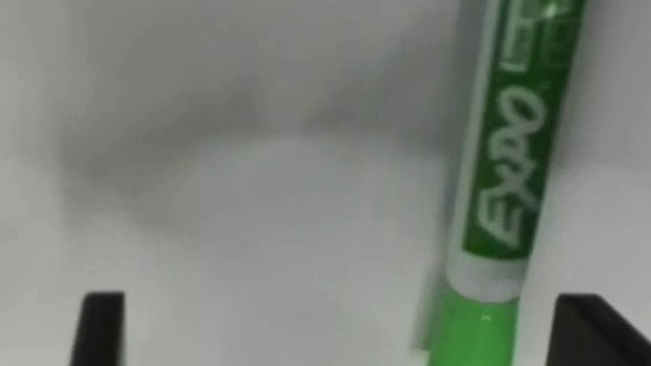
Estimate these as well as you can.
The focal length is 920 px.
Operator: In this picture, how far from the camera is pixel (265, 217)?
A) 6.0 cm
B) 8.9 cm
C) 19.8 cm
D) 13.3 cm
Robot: C
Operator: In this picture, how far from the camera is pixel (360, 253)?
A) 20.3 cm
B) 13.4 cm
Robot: A
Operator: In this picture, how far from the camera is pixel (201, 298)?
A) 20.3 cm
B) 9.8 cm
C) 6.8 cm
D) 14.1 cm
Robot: A
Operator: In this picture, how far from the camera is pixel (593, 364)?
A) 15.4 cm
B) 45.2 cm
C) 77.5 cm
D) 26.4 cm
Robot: A
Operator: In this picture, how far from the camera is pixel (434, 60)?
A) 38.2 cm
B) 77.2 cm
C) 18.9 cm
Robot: C
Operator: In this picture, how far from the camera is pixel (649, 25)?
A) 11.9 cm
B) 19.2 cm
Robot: B
